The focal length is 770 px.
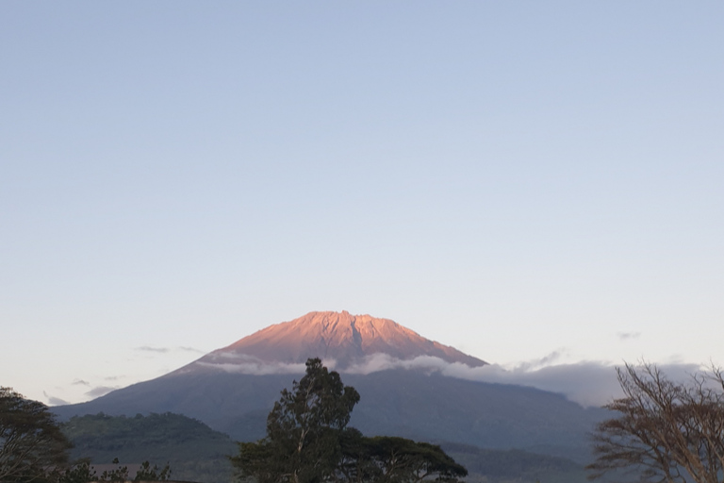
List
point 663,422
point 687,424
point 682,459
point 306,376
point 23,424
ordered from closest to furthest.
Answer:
point 682,459, point 663,422, point 687,424, point 306,376, point 23,424

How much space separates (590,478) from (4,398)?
43.4 metres

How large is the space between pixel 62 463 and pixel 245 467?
63.2 feet

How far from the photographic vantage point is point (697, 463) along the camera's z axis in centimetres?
2539

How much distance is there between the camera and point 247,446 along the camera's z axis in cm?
5338

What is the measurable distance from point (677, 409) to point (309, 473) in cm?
2149

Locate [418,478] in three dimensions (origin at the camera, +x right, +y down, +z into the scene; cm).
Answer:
(375, 1583, 5156)

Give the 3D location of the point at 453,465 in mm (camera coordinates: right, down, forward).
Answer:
(6685, 16284, 56156)

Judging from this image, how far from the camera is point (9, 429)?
6038cm

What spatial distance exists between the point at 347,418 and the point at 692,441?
2061 cm

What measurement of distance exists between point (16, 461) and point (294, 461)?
15.8 metres

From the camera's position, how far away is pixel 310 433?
48.9 m

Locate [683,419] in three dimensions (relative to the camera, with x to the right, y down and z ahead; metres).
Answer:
(16.74, 9.24, 40.16)

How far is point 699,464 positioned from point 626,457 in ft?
86.3

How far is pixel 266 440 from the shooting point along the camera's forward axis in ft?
179

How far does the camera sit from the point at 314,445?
1892 inches

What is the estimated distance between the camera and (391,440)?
54531mm

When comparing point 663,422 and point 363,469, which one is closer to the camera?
point 663,422

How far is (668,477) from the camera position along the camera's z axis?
41719mm

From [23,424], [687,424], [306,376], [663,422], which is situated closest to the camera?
[663,422]

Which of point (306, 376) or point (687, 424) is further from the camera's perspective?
point (306, 376)

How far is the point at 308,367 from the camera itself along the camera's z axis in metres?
50.2

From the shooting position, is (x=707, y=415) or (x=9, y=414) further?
(x=9, y=414)
